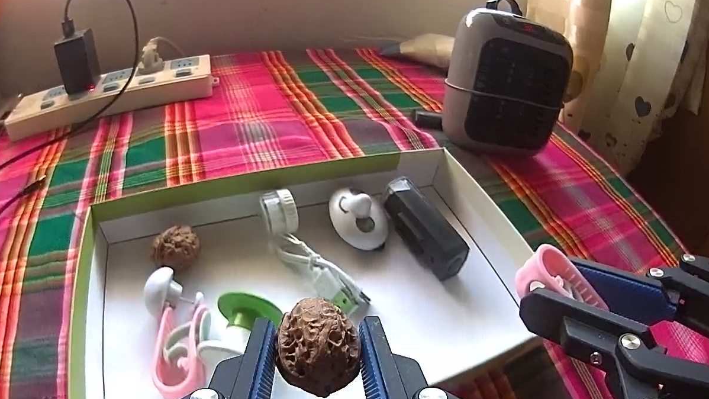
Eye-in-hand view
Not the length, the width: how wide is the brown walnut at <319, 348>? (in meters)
Looks like 0.027 m.
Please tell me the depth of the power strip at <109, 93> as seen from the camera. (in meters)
Around 0.319 m.
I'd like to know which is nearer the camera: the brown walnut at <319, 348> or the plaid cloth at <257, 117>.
The brown walnut, it seems.
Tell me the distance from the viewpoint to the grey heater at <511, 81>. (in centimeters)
About 25.5 cm.
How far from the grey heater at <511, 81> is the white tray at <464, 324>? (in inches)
Roughly 8.2 in.
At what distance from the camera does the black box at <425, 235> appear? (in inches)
Somewhere near 8.0 in.
